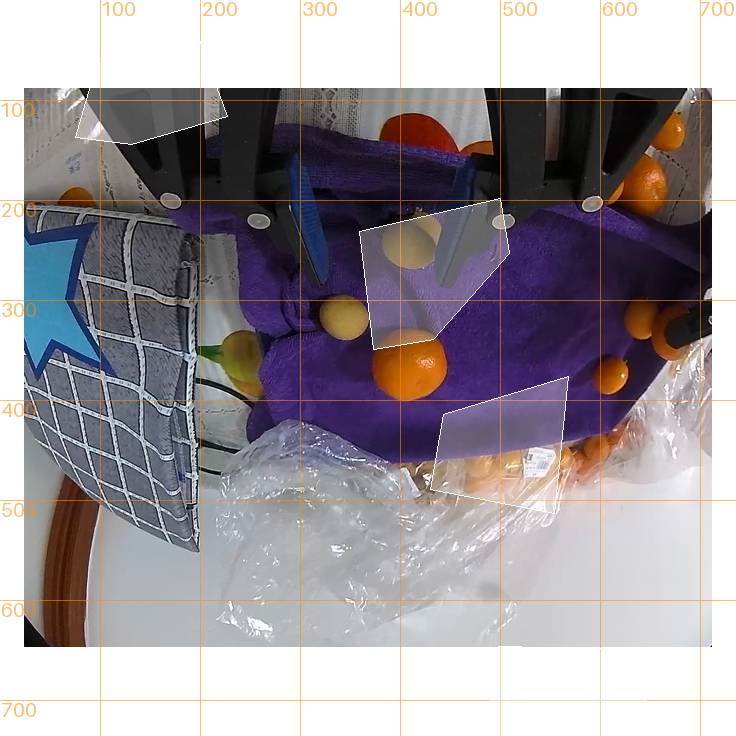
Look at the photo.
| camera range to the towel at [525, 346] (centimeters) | 20 |
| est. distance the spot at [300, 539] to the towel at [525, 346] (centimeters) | 23 |
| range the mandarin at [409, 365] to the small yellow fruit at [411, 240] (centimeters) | 7 |
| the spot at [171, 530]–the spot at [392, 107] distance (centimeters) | 37 |
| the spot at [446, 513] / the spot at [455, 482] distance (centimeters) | 4 |
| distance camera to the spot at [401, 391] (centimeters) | 17 |
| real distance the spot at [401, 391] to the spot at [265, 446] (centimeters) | 10 |
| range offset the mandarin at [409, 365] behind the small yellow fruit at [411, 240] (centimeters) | 4 |
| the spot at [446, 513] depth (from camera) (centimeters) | 30 |
